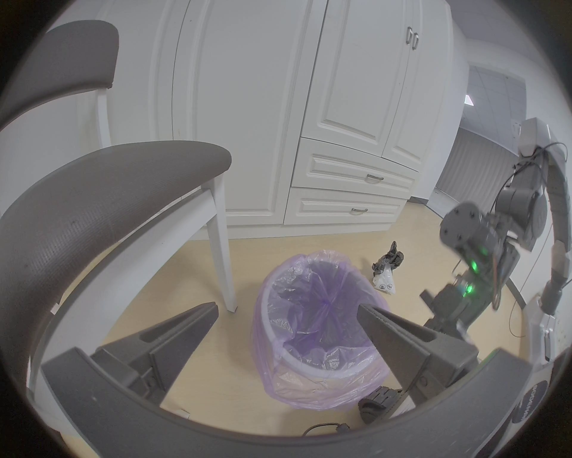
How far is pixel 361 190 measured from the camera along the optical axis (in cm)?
66.9

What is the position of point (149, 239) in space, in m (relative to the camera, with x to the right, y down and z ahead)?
(-0.111, 0.008, 0.100)

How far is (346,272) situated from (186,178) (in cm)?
32.6

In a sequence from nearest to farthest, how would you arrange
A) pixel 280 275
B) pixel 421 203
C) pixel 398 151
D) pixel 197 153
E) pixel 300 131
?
1. pixel 197 153
2. pixel 280 275
3. pixel 300 131
4. pixel 398 151
5. pixel 421 203

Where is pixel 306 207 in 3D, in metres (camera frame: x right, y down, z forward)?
(0.092, -0.097, 0.657)

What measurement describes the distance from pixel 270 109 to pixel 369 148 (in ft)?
1.385

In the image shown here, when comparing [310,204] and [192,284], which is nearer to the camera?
[192,284]

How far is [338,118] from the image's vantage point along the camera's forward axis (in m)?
0.448

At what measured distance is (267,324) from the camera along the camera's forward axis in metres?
0.205

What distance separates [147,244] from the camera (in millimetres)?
98

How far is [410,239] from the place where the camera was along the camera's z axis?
945 millimetres

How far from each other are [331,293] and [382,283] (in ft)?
1.269

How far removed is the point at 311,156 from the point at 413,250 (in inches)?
36.50

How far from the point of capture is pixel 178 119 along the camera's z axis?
328mm

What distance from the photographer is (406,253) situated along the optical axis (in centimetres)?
81.1

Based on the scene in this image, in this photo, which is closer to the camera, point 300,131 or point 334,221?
point 300,131

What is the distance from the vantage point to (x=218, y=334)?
36.2 cm

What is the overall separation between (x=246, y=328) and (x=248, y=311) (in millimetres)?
54

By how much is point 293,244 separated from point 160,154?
630 millimetres

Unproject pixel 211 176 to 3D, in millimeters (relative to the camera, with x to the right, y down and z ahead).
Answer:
(-76, -55, 145)

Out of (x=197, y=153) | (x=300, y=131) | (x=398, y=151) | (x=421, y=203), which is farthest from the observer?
(x=421, y=203)

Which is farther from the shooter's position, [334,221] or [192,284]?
[334,221]

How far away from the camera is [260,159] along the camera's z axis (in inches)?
18.99
